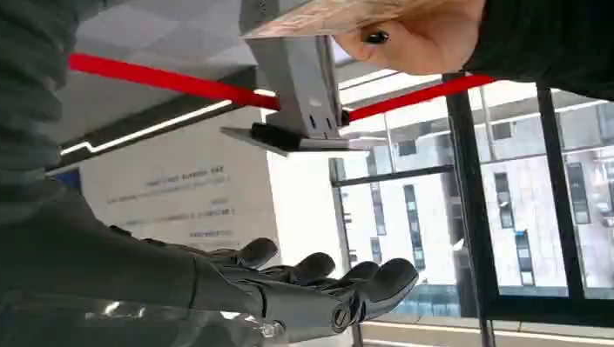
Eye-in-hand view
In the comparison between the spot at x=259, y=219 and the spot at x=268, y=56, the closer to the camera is the spot at x=268, y=56.
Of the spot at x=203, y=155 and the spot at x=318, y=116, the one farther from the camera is the spot at x=203, y=155.
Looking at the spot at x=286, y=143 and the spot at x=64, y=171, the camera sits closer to the spot at x=286, y=143.
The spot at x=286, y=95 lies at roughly one hundred twenty-eight centimetres from the camera.
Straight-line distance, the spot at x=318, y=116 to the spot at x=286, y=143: twenty centimetres.
